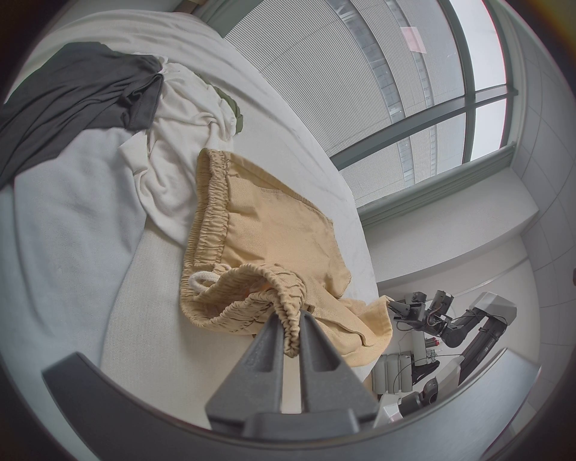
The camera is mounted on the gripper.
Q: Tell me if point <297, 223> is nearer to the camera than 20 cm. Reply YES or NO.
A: NO
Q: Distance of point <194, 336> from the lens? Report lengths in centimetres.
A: About 12.0 cm
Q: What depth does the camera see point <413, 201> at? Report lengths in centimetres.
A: About 156.2 cm
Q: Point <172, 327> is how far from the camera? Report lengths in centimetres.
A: About 10.9 cm
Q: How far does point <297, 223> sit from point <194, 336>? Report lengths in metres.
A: About 0.279 m
